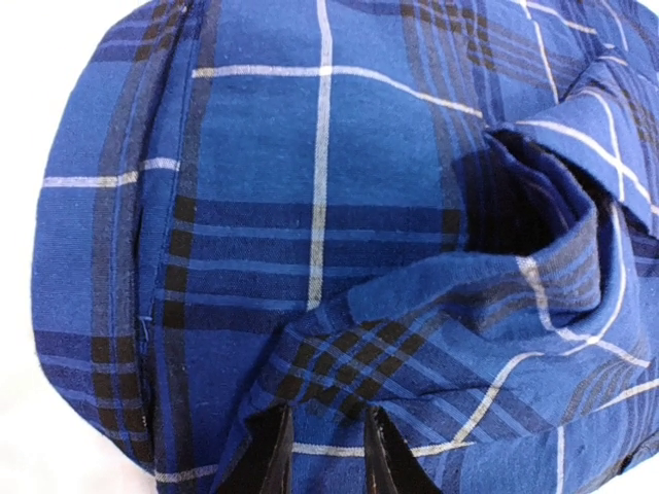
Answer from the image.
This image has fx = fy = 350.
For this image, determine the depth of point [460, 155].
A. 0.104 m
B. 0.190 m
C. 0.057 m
A
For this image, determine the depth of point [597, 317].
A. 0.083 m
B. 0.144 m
A
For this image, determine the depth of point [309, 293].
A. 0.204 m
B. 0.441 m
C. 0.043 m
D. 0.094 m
D
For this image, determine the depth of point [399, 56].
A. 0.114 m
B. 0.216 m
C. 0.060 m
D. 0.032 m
A
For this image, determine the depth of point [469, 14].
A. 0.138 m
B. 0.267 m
A
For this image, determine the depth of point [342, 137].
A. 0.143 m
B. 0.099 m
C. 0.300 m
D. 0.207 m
B
